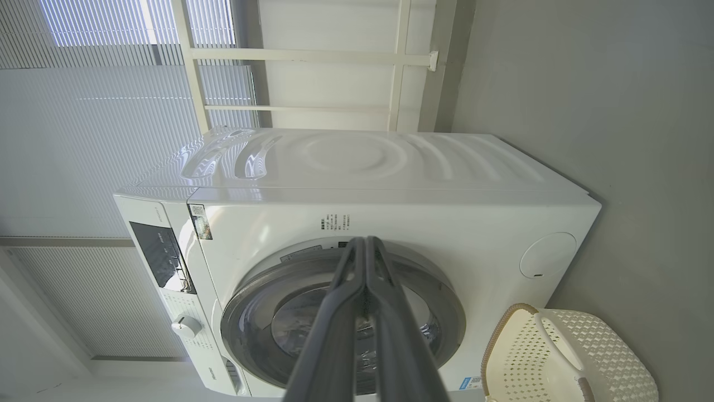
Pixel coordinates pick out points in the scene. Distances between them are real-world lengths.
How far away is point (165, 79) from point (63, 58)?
43.6 cm

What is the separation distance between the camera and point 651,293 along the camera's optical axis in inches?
14.72

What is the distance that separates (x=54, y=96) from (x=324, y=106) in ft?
4.026

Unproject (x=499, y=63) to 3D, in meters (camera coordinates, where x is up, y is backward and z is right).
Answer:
(0.396, -0.781, 0.418)

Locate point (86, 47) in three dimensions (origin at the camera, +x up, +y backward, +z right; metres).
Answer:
(0.639, -1.080, -1.132)

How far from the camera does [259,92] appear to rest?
115.2 cm

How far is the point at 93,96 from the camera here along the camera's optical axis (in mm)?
1171

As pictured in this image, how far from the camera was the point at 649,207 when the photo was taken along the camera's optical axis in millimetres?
382

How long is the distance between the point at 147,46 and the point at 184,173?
1.074m

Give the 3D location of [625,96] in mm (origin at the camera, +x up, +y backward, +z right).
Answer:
(168, -423, 439)

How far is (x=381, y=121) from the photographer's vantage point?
4.023 feet

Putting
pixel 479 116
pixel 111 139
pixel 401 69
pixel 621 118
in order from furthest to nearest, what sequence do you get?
1. pixel 111 139
2. pixel 401 69
3. pixel 479 116
4. pixel 621 118

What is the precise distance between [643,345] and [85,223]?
221.7cm

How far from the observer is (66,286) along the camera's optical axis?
164.6 cm

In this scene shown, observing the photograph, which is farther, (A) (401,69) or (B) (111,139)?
(B) (111,139)

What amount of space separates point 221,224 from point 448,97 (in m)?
0.955

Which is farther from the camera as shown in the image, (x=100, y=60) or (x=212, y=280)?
(x=100, y=60)

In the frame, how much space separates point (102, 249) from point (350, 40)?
1.777 metres

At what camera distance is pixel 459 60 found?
97.3cm

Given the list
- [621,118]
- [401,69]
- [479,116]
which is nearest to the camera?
[621,118]

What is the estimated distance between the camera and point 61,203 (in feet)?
4.573

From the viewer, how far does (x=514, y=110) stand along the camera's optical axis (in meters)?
0.720

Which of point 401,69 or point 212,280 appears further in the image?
point 401,69
